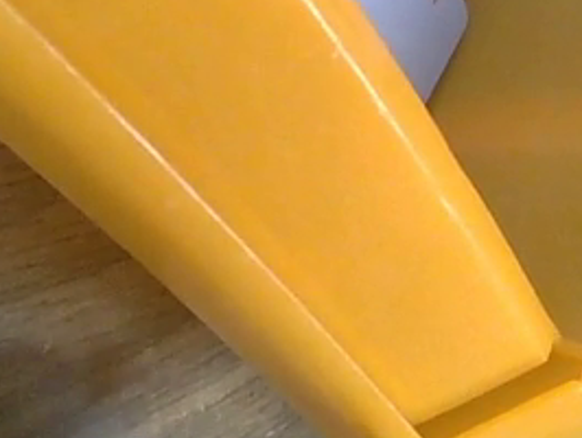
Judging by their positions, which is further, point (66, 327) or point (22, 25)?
point (66, 327)

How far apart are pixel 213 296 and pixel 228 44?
2.4cm

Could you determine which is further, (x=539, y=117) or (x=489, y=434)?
(x=539, y=117)

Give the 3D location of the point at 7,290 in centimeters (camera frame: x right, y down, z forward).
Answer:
(-3.1, 0.8, 9.3)

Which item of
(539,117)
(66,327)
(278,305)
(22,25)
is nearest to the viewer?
(22,25)

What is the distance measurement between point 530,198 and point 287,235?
0.170 ft

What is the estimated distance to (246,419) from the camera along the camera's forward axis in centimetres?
12.3

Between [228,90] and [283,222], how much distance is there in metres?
0.014

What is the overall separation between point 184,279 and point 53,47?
0.082ft

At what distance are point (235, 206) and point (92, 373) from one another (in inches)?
1.63

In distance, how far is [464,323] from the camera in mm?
87

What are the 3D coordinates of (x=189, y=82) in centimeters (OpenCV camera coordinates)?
(-0.8, -1.0, 6.3)

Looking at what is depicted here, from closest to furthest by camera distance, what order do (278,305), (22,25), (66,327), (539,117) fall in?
(22,25), (278,305), (66,327), (539,117)

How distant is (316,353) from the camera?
83 mm

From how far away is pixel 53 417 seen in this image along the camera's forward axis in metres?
0.098

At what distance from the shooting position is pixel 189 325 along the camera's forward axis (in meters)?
0.115

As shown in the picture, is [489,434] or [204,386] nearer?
[489,434]

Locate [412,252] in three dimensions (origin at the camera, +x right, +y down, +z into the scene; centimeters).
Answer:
(1.1, 0.3, 7.9)

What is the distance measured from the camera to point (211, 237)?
0.235 ft

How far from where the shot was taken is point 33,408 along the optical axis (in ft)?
0.315

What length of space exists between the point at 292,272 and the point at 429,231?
1.3 cm

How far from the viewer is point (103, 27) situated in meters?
0.059

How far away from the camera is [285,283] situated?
0.077m
